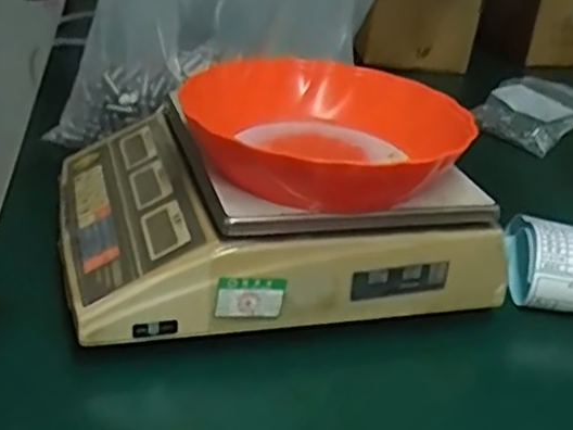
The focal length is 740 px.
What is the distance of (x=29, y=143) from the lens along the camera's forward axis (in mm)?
834

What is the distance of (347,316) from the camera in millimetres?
542

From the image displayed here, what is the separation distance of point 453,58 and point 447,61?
0.013 m

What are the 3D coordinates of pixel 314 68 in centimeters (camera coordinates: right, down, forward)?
(2.4, -12.5, 63.1)

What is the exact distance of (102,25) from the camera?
0.721m

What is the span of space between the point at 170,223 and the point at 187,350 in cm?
9.3

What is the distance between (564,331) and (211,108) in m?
0.349

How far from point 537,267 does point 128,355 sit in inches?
12.93

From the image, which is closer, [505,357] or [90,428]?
[90,428]

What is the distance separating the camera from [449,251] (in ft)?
1.783

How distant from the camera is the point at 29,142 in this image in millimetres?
839

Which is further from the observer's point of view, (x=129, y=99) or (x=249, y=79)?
(x=129, y=99)

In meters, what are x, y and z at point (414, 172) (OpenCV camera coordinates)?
(0.084, -0.028, 0.485)

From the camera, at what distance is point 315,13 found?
831 millimetres

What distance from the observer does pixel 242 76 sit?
0.600 metres

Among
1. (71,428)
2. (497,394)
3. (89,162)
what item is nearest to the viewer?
(71,428)

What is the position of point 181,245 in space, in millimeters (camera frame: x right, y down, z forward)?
(-71, 21, 499)

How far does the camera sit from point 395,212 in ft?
1.707

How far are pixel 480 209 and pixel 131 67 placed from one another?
1.332 feet

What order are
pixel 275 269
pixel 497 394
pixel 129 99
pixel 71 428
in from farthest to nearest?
pixel 129 99 → pixel 497 394 → pixel 275 269 → pixel 71 428

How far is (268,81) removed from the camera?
616 millimetres

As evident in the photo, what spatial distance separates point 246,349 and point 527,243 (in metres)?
0.264

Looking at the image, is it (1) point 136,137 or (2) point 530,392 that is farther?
(1) point 136,137
